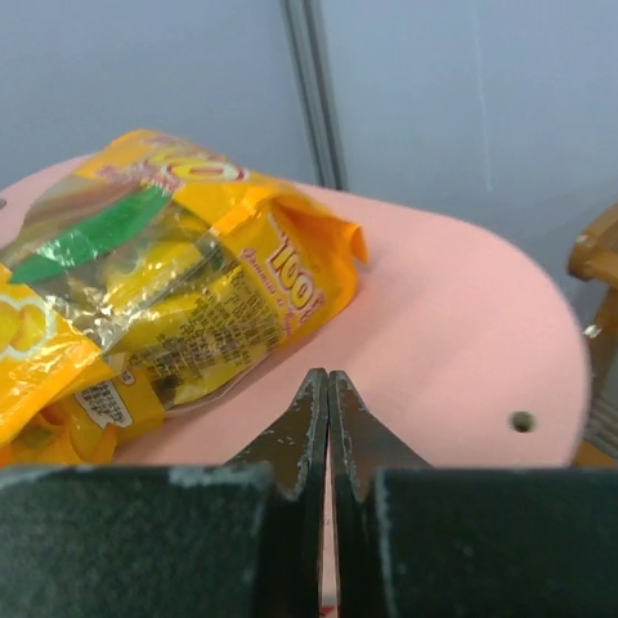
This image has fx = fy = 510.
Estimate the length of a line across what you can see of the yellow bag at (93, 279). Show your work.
True size ~ 9.3 cm
Edges: (41, 198), (175, 405)
Apparent size = sqrt((175 - 41)**2 + (405 - 198)**2) = 247 px
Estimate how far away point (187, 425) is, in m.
0.19
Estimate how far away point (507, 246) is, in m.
0.22
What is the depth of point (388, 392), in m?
0.18
